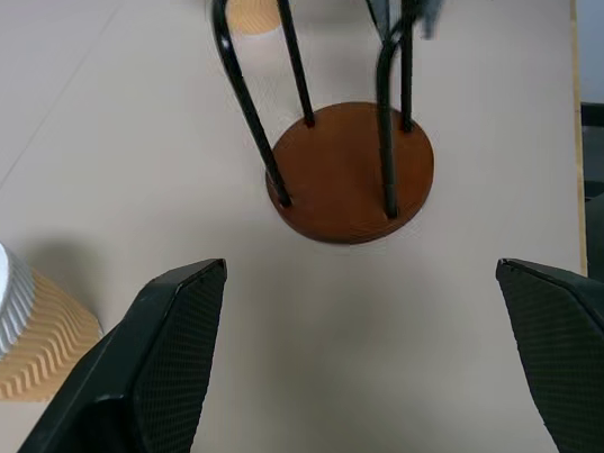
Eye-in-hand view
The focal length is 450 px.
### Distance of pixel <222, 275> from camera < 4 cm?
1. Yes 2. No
2

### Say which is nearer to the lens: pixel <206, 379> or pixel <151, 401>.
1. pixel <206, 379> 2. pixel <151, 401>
2

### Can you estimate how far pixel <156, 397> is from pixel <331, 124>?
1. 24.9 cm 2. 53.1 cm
1

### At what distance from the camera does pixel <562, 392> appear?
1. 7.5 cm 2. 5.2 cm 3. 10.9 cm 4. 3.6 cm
1

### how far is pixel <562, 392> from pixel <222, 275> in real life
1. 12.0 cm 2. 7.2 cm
2

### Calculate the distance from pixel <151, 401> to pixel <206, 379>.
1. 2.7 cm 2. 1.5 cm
1

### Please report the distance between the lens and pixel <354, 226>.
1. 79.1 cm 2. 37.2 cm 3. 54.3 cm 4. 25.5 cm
4

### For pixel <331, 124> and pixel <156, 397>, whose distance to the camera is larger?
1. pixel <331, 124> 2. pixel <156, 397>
1

